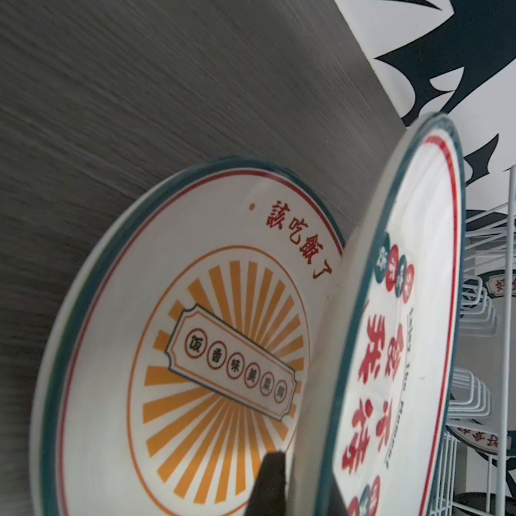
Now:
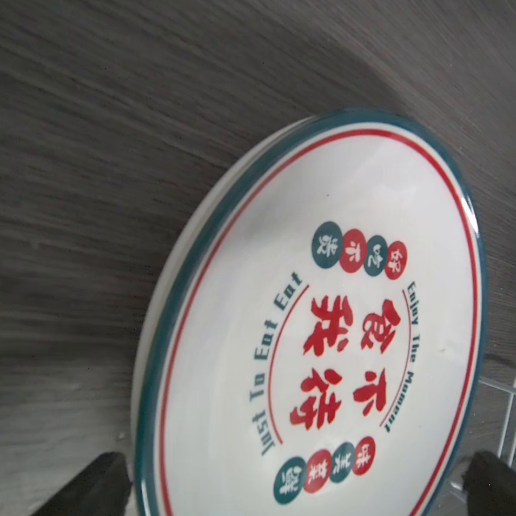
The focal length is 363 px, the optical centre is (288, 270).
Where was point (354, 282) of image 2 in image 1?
moved
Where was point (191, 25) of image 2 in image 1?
[109, 77]
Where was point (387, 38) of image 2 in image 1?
[275, 114]
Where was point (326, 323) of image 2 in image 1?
moved
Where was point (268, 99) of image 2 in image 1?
[176, 147]
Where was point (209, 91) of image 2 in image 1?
[123, 133]
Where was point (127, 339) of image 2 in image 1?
[26, 359]
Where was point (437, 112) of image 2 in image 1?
[318, 176]
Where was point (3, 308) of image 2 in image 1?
out of view
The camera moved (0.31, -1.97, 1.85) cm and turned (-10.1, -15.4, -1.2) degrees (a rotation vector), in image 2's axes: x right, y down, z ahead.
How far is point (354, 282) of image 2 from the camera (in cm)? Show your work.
Match in image 1: it moved, so can't triangulate
Depth ≈ 16.7 cm
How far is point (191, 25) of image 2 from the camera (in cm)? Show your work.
Match in image 1: (109, 77)
Lens distortion: small, but non-square pixels can throw off triangulation
Depth ≈ 12.7 cm
